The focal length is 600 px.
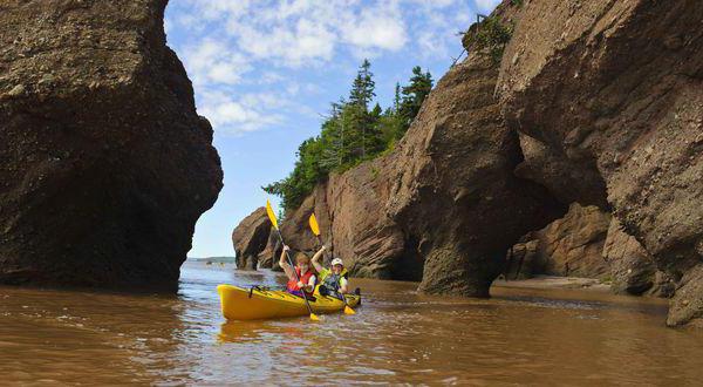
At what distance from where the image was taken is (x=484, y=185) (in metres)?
19.5

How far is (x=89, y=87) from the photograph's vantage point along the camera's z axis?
48.9 ft

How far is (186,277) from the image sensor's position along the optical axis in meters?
32.6

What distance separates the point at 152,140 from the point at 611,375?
51.8 feet

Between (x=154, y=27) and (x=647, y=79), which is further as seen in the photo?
(x=154, y=27)

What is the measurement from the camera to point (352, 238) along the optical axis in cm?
4353

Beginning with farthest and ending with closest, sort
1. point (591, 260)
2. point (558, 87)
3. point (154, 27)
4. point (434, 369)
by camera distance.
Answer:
1. point (591, 260)
2. point (154, 27)
3. point (558, 87)
4. point (434, 369)

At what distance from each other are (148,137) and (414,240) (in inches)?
977

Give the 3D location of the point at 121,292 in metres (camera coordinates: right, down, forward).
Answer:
(-6.20, 2.66, 16.16)

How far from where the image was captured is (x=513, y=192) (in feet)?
64.4

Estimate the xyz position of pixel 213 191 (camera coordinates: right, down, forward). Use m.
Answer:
(-5.33, -0.07, 23.27)

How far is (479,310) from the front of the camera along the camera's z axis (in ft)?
50.9

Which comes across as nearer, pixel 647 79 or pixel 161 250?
pixel 647 79

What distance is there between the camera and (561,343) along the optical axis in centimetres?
929

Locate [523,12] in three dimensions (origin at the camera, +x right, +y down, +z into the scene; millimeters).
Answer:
(4681, -4937, 16375)

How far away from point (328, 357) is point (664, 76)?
9014mm

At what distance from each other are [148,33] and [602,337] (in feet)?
45.6

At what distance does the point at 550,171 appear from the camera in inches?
653

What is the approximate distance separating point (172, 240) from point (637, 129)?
1683cm

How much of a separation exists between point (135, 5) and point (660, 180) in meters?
13.9

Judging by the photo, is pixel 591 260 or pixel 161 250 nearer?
pixel 161 250

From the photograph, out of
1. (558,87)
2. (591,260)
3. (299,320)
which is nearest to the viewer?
(299,320)

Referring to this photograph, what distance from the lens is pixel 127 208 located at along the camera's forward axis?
20.0 metres
